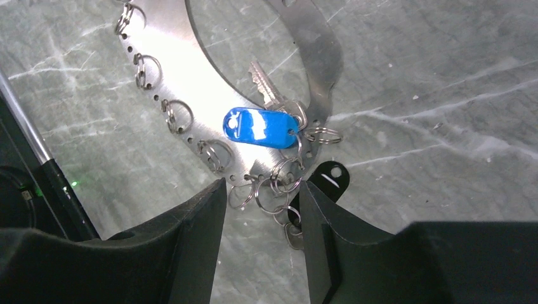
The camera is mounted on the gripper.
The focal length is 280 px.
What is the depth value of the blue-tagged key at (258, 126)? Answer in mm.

168 mm

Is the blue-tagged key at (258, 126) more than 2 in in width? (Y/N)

N

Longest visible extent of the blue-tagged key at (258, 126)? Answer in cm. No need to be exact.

5 cm

